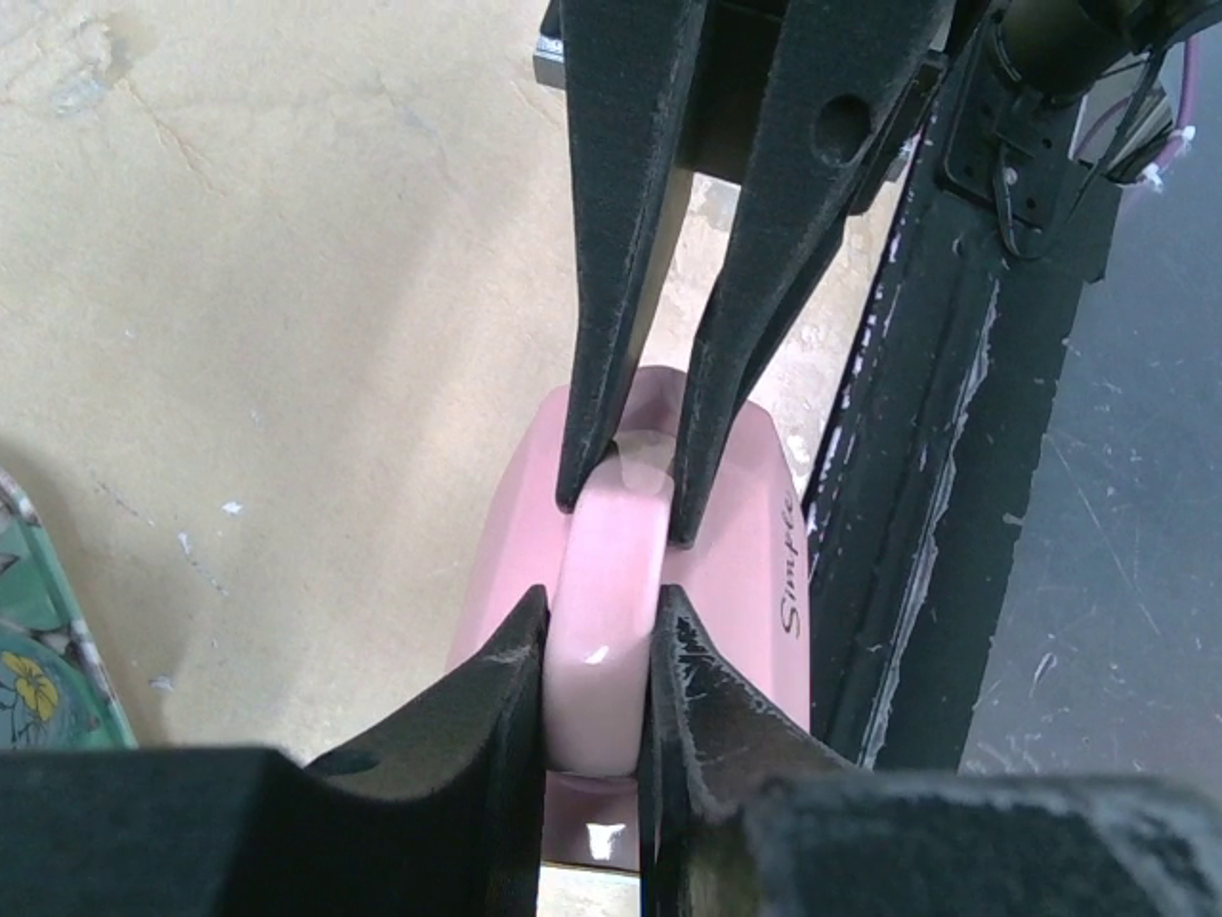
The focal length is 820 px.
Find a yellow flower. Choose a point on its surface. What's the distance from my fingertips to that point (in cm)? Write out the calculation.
Where the fingertips would meet: pixel (614, 605), depth ≈ 14.8 cm
Yellow flower: pixel (35, 688), depth ≈ 23.9 cm
Forward = object depth - fingertip depth = 23.9 - 14.8 = 9.1 cm
Right of the fingertips ≈ -17.5 cm
Down from the fingertips ≈ 4.0 cm
Total distance = √(forward² + right² + down²) = √(9.1² + (-17.5)² + 4.0²) = 20.1 cm
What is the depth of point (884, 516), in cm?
40.2
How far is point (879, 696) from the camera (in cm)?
38.5
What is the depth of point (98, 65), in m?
0.338
